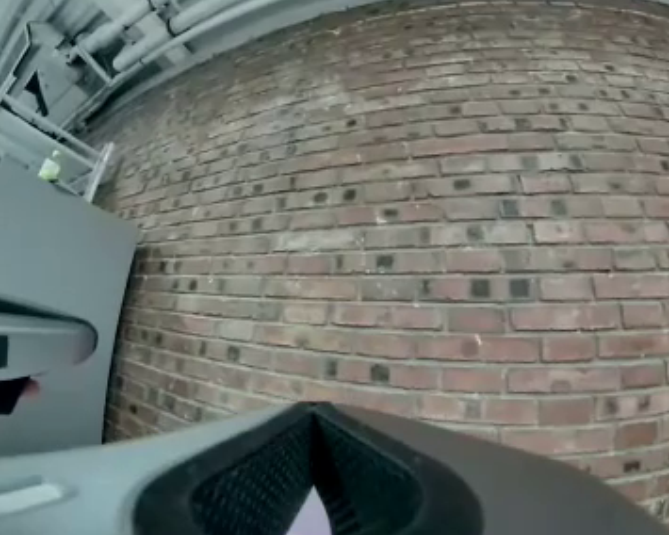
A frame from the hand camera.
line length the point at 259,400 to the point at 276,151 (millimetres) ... 700
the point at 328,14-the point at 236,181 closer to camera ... point at 236,181
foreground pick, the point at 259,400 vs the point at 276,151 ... point at 259,400
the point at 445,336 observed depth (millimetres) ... 542
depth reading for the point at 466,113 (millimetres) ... 665
